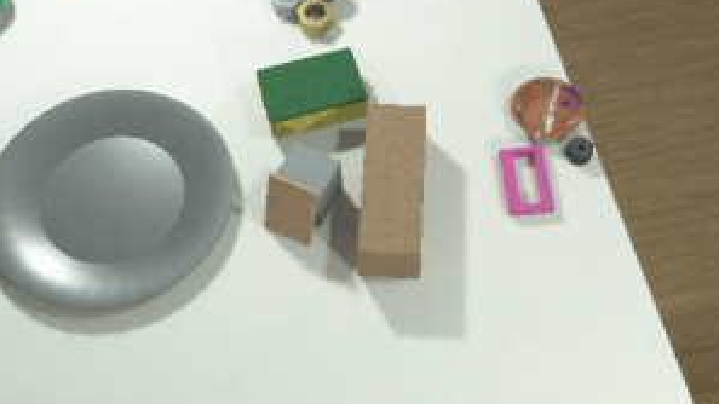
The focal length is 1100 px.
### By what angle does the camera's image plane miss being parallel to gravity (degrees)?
62

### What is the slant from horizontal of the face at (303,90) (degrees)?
0

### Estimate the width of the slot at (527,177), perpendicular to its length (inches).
0.9

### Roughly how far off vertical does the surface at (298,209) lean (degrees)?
20

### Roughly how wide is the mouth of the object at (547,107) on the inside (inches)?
2.8

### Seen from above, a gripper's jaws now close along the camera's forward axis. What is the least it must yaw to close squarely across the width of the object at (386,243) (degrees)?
86

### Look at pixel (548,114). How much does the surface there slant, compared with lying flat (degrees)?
0

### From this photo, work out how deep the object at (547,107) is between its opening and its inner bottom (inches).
0.5

